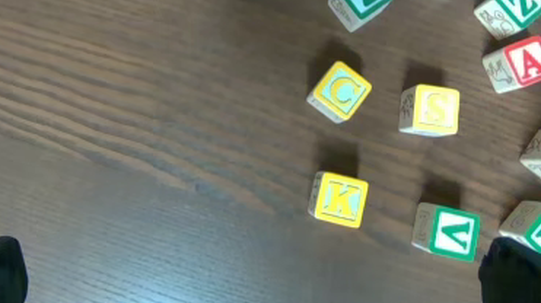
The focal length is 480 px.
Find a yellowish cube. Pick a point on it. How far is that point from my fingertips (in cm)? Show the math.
Where the fingertips would meet: pixel (245, 265), depth ≈ 9.5 cm
Yellowish cube: pixel (339, 95), depth ≈ 31.4 cm
Ahead = object depth - fingertip depth = 31.4 - 9.5 = 21.9 cm
Right of the fingertips ≈ 6.0 cm
Down from the fingertips ≈ -3.6 cm
Distance = √(ahead² + right² + down²) = √(21.9² + 6.0² + (-3.6)²) = 23.0 cm
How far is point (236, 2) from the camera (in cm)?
35.2
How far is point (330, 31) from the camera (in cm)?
35.1
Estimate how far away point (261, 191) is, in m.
0.33
